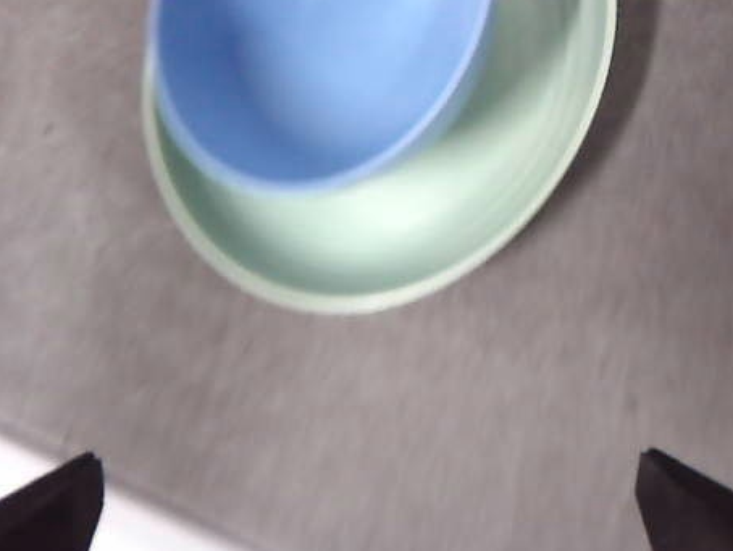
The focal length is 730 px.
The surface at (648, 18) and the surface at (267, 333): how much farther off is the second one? 55 mm
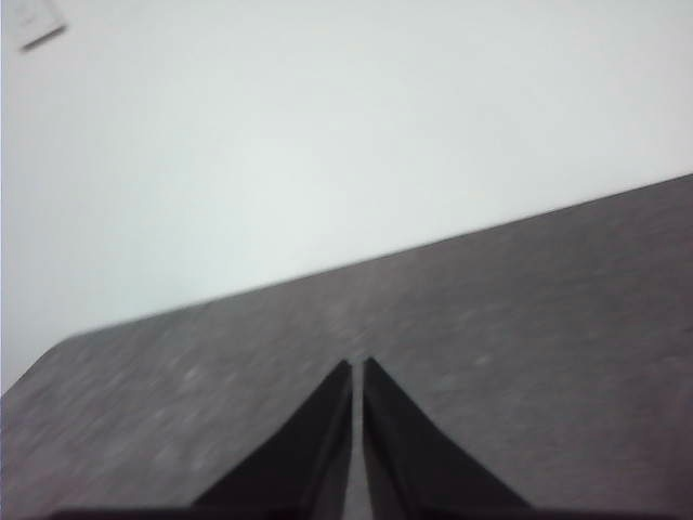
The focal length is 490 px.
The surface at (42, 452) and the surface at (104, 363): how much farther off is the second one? 154 mm
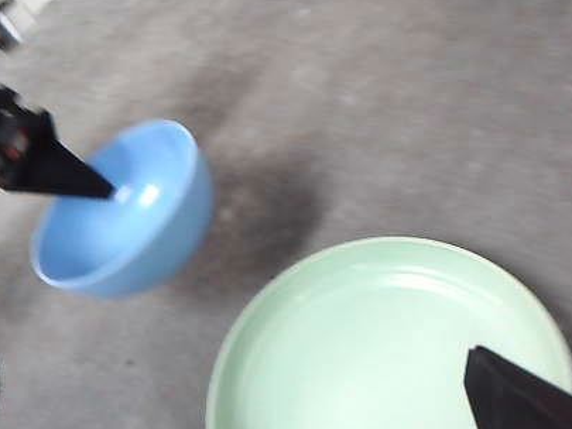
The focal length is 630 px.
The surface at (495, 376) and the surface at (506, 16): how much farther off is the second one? 390 mm
